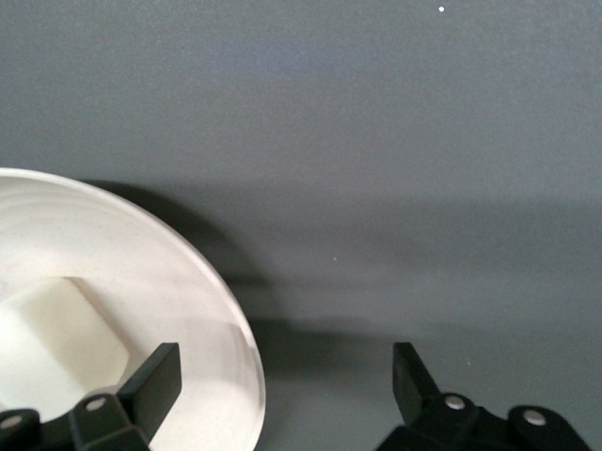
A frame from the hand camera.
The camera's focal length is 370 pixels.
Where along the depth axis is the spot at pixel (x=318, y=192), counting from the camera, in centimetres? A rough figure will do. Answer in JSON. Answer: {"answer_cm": 16}
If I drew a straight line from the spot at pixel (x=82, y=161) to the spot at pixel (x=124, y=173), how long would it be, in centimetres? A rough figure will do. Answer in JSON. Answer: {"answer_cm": 2}
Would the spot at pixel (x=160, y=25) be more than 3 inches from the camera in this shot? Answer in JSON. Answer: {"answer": true}
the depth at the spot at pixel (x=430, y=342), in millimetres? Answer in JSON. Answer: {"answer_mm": 186}
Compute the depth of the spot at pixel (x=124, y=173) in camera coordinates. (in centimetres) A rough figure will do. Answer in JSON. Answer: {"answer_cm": 17}
